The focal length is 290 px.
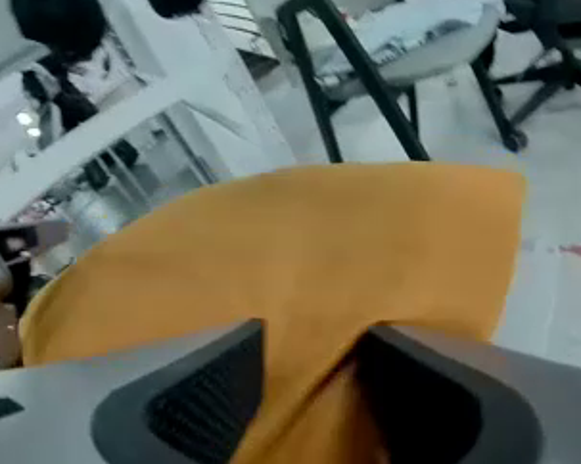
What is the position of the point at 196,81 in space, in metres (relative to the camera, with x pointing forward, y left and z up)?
(0.562, 0.210, 0.320)

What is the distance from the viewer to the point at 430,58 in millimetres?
407

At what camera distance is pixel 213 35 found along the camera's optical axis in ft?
1.822

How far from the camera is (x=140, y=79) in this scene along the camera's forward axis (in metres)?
0.963

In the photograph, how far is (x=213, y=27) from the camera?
54.8 centimetres

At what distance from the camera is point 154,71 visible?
92.0 centimetres

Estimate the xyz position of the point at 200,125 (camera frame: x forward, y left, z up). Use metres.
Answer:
(1.024, 0.346, 0.392)

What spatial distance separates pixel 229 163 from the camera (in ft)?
3.682

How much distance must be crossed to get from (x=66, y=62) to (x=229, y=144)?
727mm

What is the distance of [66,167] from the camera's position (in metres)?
0.437

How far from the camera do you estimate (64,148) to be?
0.429 meters

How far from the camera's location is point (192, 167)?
3.887 ft

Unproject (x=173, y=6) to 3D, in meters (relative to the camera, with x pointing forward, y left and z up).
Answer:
(0.467, 0.252, 0.450)

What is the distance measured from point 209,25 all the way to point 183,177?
2.418 feet
